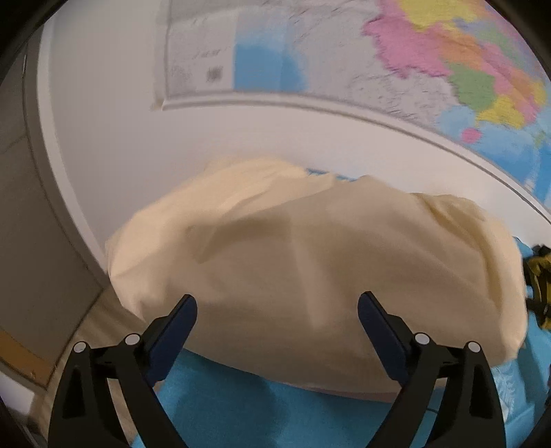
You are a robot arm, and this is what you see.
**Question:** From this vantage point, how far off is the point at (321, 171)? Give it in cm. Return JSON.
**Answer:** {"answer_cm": 31}

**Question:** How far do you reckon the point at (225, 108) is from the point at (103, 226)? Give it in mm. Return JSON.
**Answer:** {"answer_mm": 783}

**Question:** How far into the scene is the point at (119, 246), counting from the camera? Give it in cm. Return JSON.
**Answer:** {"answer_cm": 20}

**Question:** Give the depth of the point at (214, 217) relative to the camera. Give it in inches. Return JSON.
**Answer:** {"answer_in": 9}

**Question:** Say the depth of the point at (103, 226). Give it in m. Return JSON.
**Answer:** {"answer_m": 0.69}

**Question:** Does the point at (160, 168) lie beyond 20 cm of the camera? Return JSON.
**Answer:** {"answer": true}

